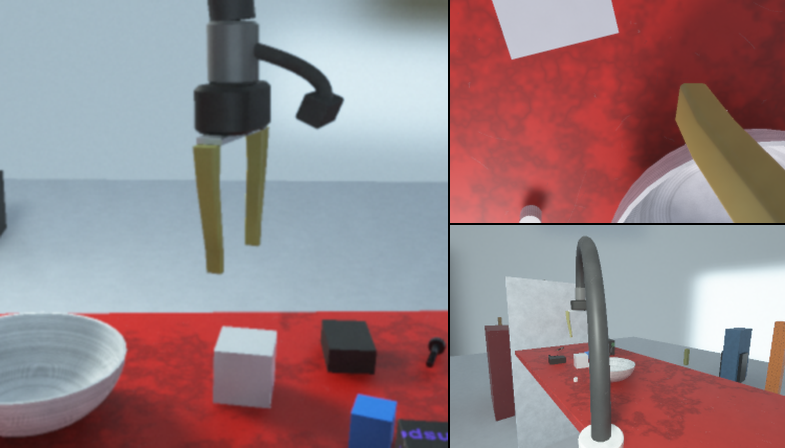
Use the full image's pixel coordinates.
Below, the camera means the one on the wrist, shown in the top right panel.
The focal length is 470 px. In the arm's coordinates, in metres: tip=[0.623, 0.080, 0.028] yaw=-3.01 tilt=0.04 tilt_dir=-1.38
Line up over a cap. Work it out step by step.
Cap: at (530, 219)
Spot straight below the gripper: (556, 21)
Gap right in the image ≈ -0.014 m
Gap up in the image ≈ -0.161 m
Image right, in the arm's axes = (cos(yaw), sin(yaw)) = (cos(-3.01), sin(-3.01)) = (-0.991, -0.131)
Image up, in the arm's axes = (-sin(yaw), cos(yaw)) = (0.131, -0.991)
Move = gap right · image right + gap up · image up = -0.014 · (-0.991, -0.131) + (-0.161) · (0.131, -0.991) = (-0.007, 0.161) m
New position = tip + move = (0.623, 0.080) + (-0.007, 0.161) = (0.616, 0.241) m
Distance to move = √((-0.007)² + 0.161²) = 0.161 m
Lined up before the move (within 0.02 m)? 0.161 ≥ 0.02, so no
